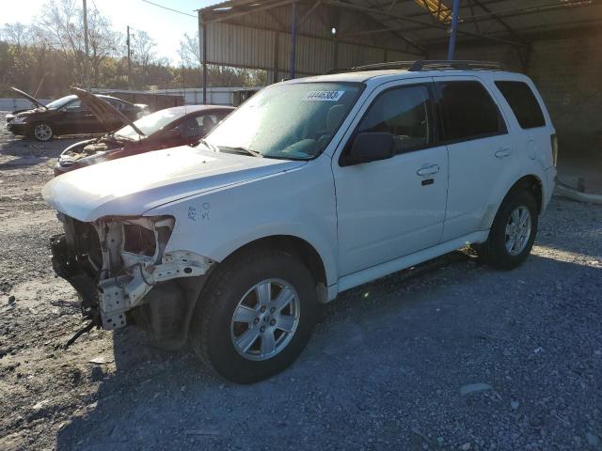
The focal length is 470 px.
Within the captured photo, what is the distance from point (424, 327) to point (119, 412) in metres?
2.30

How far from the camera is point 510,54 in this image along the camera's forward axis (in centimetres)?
1861

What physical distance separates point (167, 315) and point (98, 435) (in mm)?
757

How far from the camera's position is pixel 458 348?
3.47 metres

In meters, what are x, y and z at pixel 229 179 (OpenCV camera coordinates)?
(-0.44, -0.28, 2.90)

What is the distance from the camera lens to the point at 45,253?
211 inches

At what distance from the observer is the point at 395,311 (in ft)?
13.3

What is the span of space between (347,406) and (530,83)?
13.3ft

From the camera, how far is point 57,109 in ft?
51.3

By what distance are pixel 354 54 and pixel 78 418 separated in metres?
18.2

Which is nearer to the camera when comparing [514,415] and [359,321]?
[514,415]

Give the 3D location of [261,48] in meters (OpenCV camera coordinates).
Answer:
(-1.37, -6.06, 16.19)

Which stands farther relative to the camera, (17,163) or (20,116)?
(20,116)

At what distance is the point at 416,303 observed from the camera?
13.8 ft

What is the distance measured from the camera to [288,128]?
3611 millimetres

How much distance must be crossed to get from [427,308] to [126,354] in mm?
2462

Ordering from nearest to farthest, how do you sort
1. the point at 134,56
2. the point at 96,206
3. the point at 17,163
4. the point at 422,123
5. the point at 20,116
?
the point at 96,206 < the point at 422,123 < the point at 17,163 < the point at 20,116 < the point at 134,56

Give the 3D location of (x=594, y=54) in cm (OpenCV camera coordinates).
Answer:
(1016, -593, 1638)

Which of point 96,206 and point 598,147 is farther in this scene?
point 598,147

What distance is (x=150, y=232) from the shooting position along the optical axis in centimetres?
274

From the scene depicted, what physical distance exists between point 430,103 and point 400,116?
403 mm

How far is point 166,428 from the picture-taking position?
2662mm

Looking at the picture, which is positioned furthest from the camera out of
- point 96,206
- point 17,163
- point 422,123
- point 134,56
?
point 134,56
